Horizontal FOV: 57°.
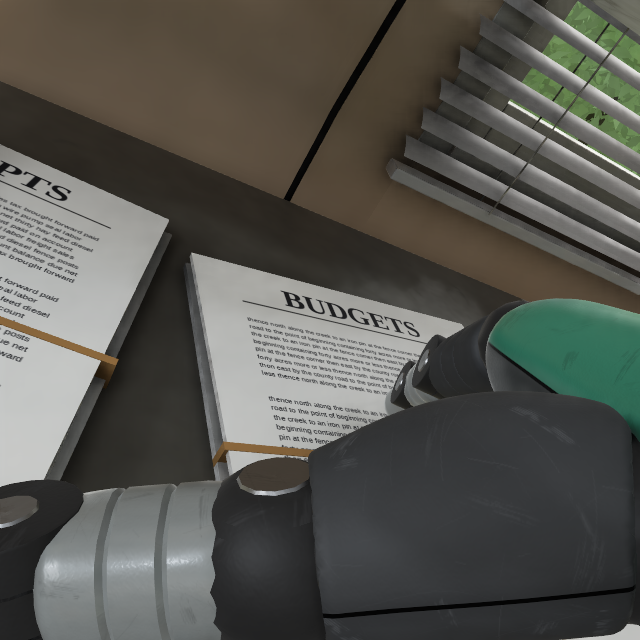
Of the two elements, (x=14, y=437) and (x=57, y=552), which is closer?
(x=57, y=552)

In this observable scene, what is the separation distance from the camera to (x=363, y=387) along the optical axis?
318 mm

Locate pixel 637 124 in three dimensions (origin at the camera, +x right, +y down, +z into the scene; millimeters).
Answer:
(290, -178, 531)

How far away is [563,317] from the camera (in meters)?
0.125

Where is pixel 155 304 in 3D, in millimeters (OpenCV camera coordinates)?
(-86, -8, 305)

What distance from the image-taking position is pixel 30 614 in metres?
0.085

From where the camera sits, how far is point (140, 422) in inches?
9.56

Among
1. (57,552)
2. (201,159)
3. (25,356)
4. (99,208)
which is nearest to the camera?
(57,552)

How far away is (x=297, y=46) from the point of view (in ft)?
1.578

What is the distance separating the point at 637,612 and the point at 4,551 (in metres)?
0.090

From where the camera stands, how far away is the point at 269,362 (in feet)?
0.967

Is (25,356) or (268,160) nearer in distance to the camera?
(25,356)

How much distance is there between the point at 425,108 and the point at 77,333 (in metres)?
0.382

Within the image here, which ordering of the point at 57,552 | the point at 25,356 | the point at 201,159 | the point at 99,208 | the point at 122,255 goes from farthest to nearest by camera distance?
1. the point at 201,159
2. the point at 99,208
3. the point at 122,255
4. the point at 25,356
5. the point at 57,552

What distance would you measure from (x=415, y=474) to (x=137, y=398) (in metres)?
0.191

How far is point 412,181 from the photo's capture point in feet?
1.737

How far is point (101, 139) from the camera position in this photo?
41.5 centimetres

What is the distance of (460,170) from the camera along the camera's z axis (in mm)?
542

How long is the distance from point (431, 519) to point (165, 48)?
481 millimetres

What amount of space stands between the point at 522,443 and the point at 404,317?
0.323 meters

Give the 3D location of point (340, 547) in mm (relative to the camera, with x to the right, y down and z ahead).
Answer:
(3, 32, 82)

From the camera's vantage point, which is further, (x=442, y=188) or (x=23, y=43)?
(x=442, y=188)

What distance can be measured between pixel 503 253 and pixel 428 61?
0.230 m
